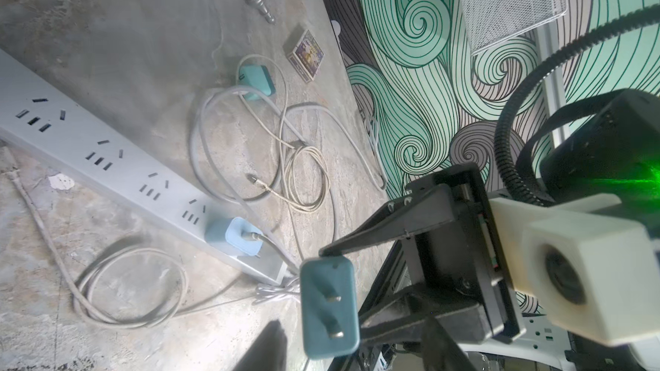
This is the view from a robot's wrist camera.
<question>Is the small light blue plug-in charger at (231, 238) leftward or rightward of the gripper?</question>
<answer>left</answer>
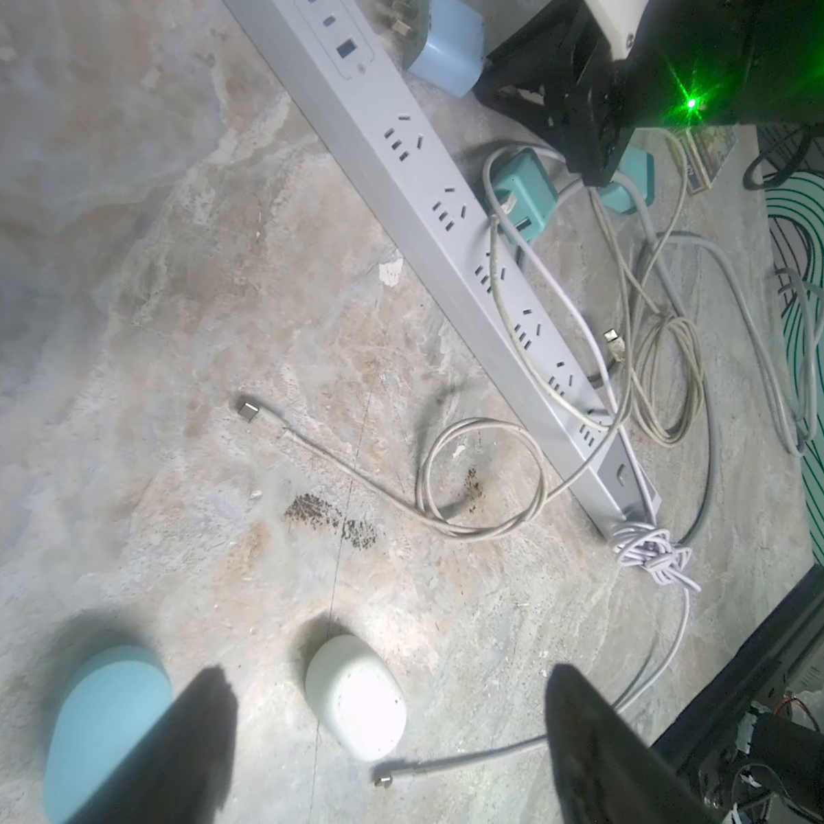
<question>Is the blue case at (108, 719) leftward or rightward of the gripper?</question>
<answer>left</answer>
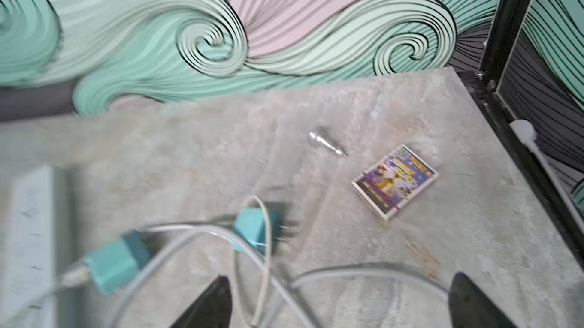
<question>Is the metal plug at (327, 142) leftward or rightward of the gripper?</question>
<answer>left</answer>
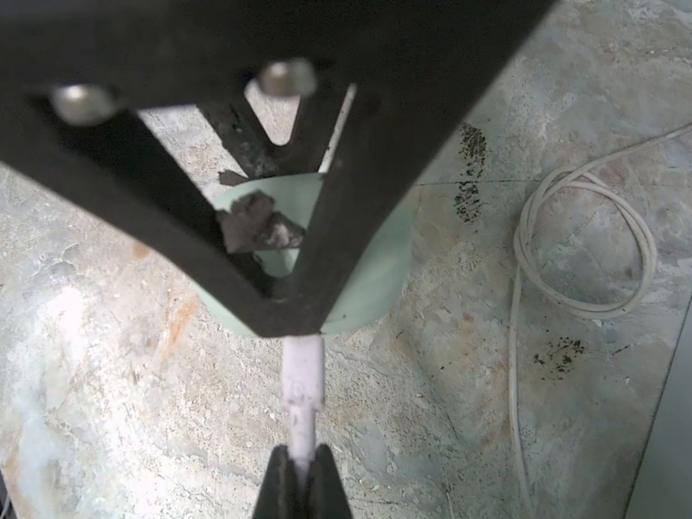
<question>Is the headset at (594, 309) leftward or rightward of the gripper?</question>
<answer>right</answer>
